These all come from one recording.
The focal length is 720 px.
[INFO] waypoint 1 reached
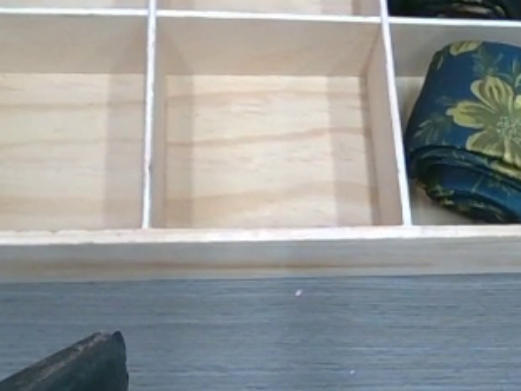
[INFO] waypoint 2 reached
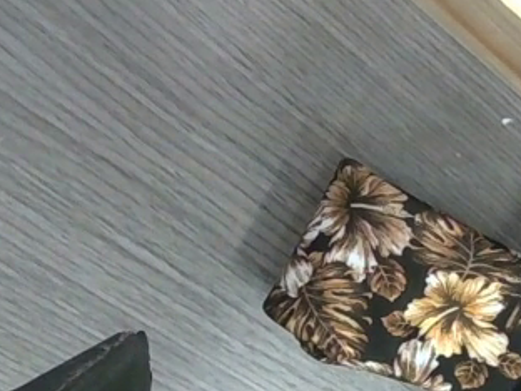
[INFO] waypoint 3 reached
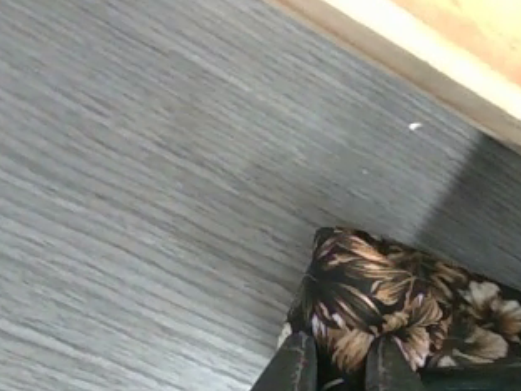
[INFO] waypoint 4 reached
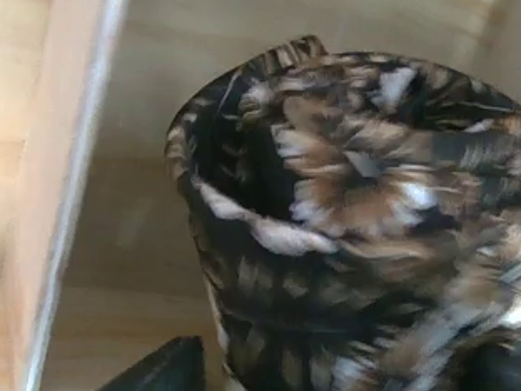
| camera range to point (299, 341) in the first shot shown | 33.4 centimetres |
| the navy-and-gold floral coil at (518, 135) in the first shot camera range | 30.0 centimetres |
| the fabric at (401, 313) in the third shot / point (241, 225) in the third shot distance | 6.3 centimetres |
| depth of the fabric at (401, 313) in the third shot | 14.6 centimetres |
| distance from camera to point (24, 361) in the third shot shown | 19.5 centimetres |
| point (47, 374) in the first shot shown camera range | 11.9 centimetres |
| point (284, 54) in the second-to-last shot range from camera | 18.9 centimetres |
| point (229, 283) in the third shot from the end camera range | 21.6 centimetres |
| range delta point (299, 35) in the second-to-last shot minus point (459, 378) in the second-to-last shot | 4.0 centimetres |
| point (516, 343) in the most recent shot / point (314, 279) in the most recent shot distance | 4.7 centimetres |
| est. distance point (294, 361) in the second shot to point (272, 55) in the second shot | 9.2 centimetres |
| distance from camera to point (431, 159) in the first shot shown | 32.1 centimetres |
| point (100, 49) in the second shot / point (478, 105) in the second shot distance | 10.9 centimetres |
